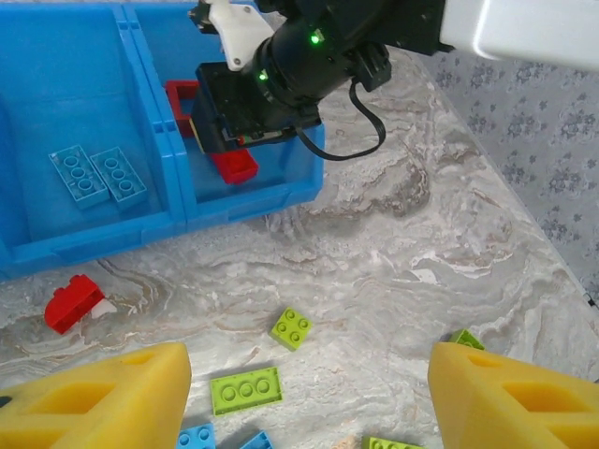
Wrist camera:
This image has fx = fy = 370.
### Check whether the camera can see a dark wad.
nope

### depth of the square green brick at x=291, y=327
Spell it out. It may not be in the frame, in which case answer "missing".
thirty-seven centimetres

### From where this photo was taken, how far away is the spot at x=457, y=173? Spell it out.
fifty-six centimetres

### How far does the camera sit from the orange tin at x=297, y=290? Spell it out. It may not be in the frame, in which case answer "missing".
missing

